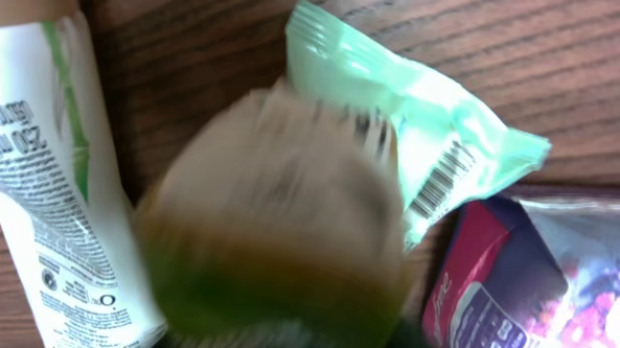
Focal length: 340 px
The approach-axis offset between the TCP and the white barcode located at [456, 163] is 0.8 inches.
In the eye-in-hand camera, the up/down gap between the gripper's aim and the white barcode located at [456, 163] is 1.4 inches up.
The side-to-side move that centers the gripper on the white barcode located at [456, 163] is 2.0 inches right.
